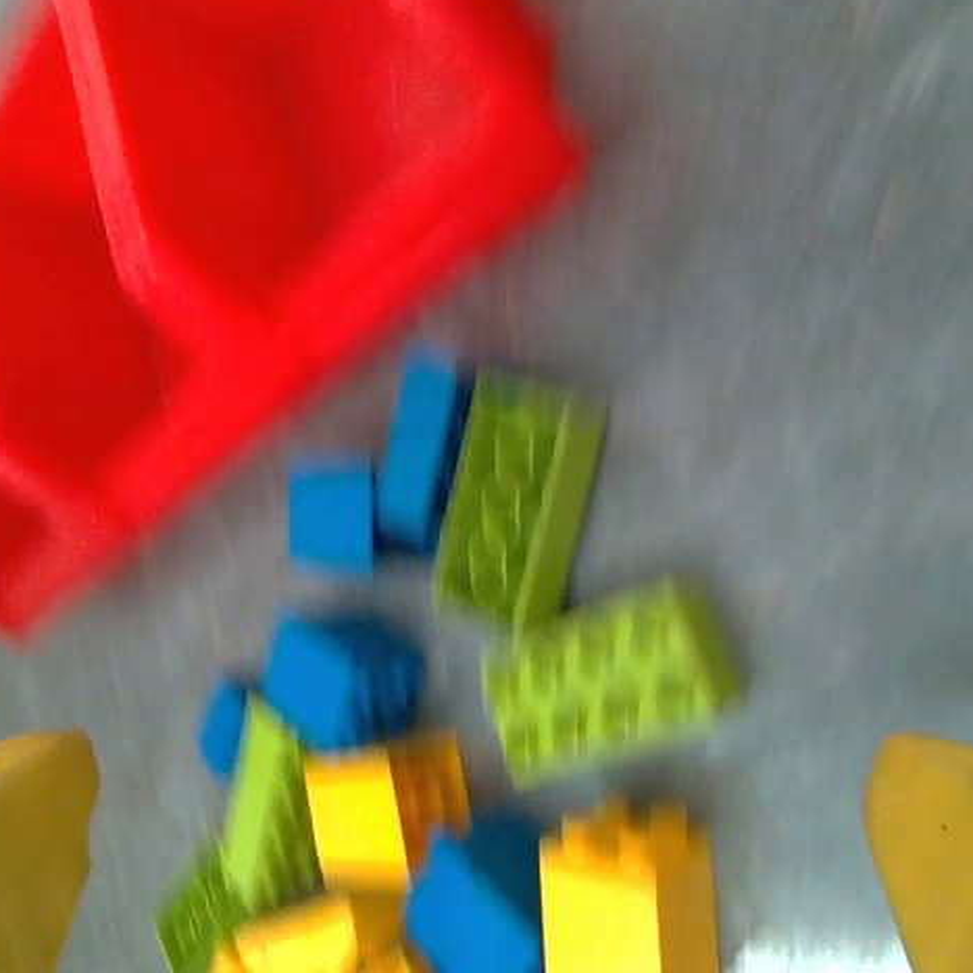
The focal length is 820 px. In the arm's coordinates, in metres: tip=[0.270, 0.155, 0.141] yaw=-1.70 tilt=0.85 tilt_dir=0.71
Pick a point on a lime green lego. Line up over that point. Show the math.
Lime green lego: at (530, 451)
Where the gripper would land: (834, 645)
Error right in the image: about -0.070 m
Error up in the image: about 0.048 m
Image right, in the arm's axes = (cos(yaw), sin(yaw)) = (cos(-1.70), sin(-1.70)) = (-0.129, -0.992)
Image up, in the arm's axes = (-sin(yaw), cos(yaw)) = (0.992, -0.129)
Move = error right * image right + error up * image up = -0.070 * (-0.129, -0.992) + 0.048 * (0.992, -0.129) = (0.057, 0.063) m
Target = tip + move = (0.270, 0.155) + (0.057, 0.063) = (0.327, 0.218) m
Distance to move = sqrt(0.057^2 + 0.063^2) = 0.085 m
Lined up before moving (within 0.02 m)? 0.085 >= 0.02, so no
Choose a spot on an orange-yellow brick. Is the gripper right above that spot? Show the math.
Orange-yellow brick: at (628, 878)
Where the gripper would land: (834, 645)
Error right in the image: about -0.038 m
Error up in the image: about -0.052 m
Image right, in the arm's axes = (cos(yaw), sin(yaw)) = (cos(-1.70), sin(-1.70)) = (-0.129, -0.992)
Image up, in the arm's axes = (-sin(yaw), cos(yaw)) = (0.992, -0.129)
Move = error right * image right + error up * image up = -0.038 * (-0.129, -0.992) + (-0.052) * (0.992, -0.129) = (-0.047, 0.044) m
Target = tip + move = (0.270, 0.155) + (-0.047, 0.044) = (0.223, 0.199) m
Distance to move = sqrt((-0.047)^2 + 0.044^2) = 0.064 m
Lined up (within 0.02 m)? 0.064 >= 0.02, so no
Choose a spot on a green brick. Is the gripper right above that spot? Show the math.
Green brick: at (271, 863)
Where the gripper would land: (834, 645)
Error right in the image: about -0.173 m
Error up in the image: about -0.085 m
Image right, in the arm's axes = (cos(yaw), sin(yaw)) = (cos(-1.70), sin(-1.70)) = (-0.129, -0.992)
Image up, in the arm's axes = (-sin(yaw), cos(yaw)) = (0.992, -0.129)
Move = error right * image right + error up * image up = -0.173 * (-0.129, -0.992) + (-0.085) * (0.992, -0.129) = (-0.062, 0.183) m
Target = tip + move = (0.270, 0.155) + (-0.062, 0.183) = (0.208, 0.338) m
Distance to move = sqrt((-0.062)^2 + 0.183^2) = 0.193 m
Lined up (within 0.02 m)? 0.193 >= 0.02, so no
